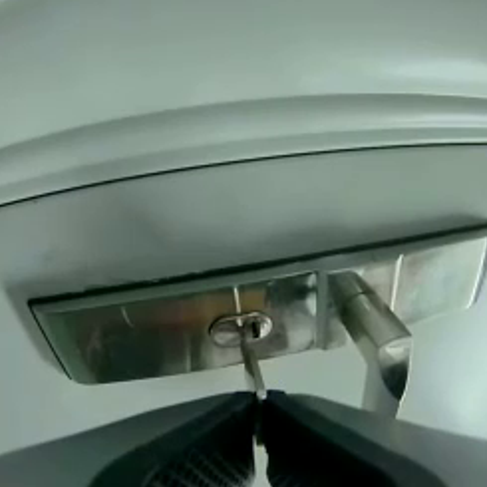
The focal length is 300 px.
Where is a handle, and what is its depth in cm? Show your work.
Location: (380, 334)
Opposite edges: (356, 346), (407, 328)
Size in pixels = √((407 - 356)² + (346 - 328)²) = 54 px
Physical size ≈ 2.9 cm
Distance = focal length · physical size / size in pixels = 300 · 2.9 / 54 = 16.1 cm
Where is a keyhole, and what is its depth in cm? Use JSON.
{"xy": [253, 328], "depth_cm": 17.9}
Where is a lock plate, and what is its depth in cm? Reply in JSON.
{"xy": [130, 330], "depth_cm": 17.2}
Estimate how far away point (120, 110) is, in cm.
11.9
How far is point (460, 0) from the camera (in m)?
0.100
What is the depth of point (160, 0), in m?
0.091
